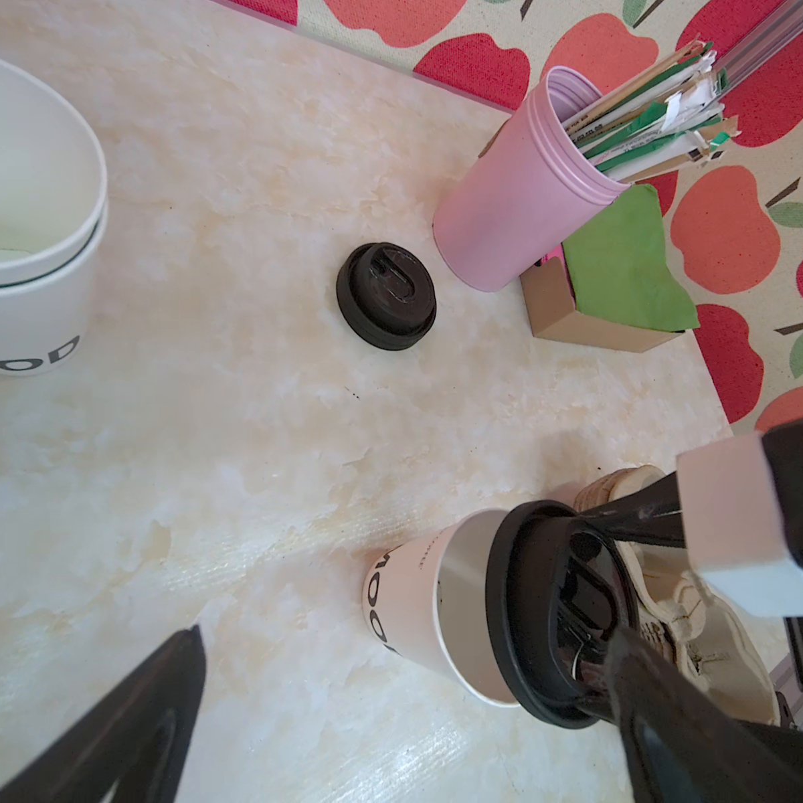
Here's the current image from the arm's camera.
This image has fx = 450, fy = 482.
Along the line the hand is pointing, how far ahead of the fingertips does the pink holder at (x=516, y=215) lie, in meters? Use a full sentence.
Measured along the approach axis, the fingertips are short of the pink holder at (x=516, y=215) by 0.343 m.

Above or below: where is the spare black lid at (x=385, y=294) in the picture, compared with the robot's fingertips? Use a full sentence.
In the picture, the spare black lid at (x=385, y=294) is above the robot's fingertips.

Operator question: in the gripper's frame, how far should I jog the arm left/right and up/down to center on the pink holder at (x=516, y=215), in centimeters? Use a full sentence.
It's 9.5 cm to the right and 4.2 cm up in the gripper's frame.

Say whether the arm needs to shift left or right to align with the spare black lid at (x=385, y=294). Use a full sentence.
For alignment with the spare black lid at (x=385, y=294), the direction of travel is left.

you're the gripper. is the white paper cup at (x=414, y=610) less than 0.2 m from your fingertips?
yes

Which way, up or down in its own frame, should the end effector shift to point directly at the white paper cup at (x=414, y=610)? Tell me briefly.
Go down.

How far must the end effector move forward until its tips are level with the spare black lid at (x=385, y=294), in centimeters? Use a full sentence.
Along where the gripper points, the separation between its tips and the spare black lid at (x=385, y=294) is 29.4 cm.

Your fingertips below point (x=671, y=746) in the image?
No.

